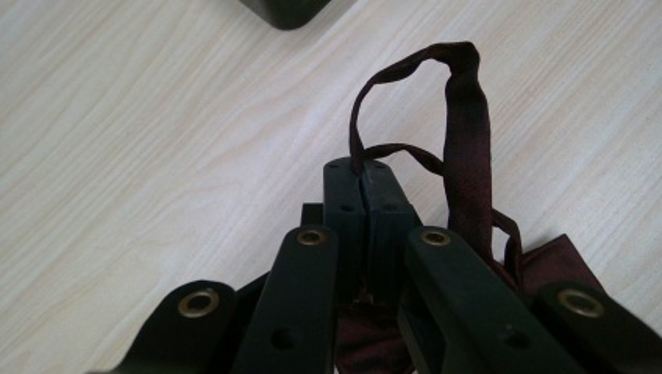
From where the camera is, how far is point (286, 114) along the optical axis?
7.79 inches

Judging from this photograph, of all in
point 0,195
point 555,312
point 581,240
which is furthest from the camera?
point 0,195

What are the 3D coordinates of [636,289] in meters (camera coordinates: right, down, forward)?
(0.134, 0.045, 0.148)

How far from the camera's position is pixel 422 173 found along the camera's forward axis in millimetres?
176

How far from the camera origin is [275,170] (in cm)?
19.1

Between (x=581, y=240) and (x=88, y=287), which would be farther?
(x=88, y=287)

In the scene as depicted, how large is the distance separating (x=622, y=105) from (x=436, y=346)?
0.569 feet

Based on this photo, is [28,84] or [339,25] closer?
[339,25]

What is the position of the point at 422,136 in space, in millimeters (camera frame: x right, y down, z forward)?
(49, -27, 181)

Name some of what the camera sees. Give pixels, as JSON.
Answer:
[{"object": "bow tie", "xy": [467, 133]}]

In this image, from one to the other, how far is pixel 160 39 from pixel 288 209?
0.152 metres

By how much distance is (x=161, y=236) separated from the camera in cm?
19.4

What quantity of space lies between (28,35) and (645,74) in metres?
0.395

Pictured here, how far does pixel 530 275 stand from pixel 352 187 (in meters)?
0.108

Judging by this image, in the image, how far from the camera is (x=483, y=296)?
0.193 ft

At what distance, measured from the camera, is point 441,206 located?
0.559 feet

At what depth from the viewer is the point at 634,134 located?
16.3cm

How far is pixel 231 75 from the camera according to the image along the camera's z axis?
21.1 centimetres
